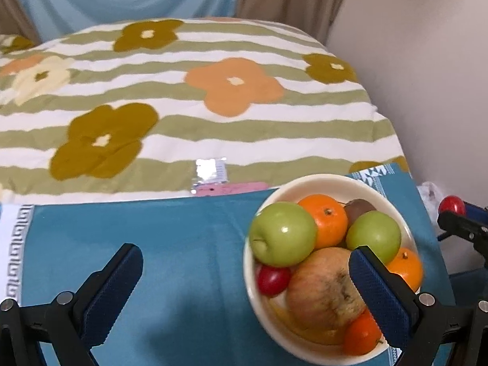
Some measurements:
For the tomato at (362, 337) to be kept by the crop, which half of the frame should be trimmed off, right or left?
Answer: Left.
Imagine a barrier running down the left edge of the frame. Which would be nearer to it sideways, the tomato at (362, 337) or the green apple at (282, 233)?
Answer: The green apple.
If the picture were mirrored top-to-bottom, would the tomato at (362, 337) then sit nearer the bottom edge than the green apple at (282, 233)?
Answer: No.
